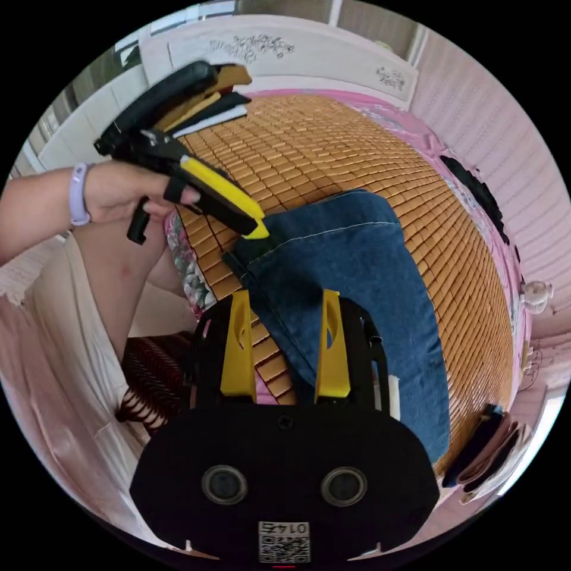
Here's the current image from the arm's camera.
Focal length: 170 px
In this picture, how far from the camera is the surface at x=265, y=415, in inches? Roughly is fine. It's about 2 in away.
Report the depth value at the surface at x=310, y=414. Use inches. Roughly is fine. 2 in, roughly.
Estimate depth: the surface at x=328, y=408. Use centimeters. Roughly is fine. Somewhere near 5 cm.
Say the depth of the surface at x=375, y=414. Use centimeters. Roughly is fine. I'd say 4 cm.
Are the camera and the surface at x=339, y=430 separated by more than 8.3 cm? no
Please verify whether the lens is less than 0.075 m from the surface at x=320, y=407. yes
